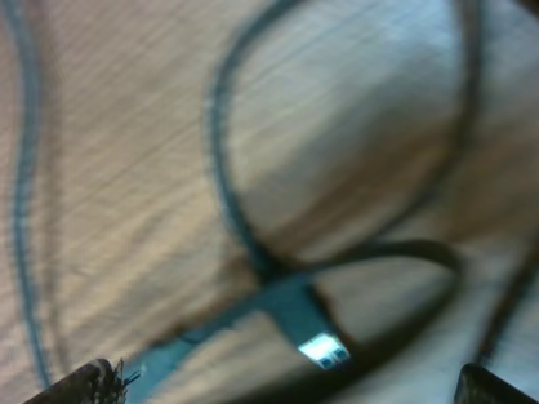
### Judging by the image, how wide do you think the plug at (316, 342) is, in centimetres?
Width-wise, the plug at (316, 342) comes in at 1.7 cm.

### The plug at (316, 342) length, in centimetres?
Along its longest axis, the plug at (316, 342) measures 3.4 cm.

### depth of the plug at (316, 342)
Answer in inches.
The plug at (316, 342) has a depth from the camera of 5.6 in.

